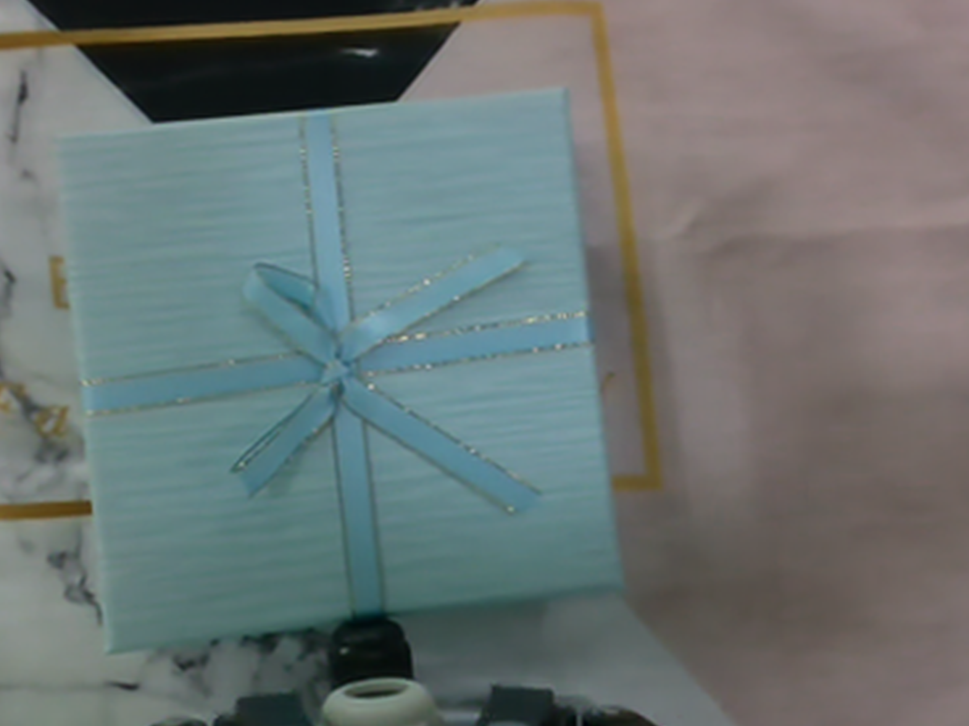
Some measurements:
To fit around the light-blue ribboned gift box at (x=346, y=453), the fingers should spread 149 millimeters.
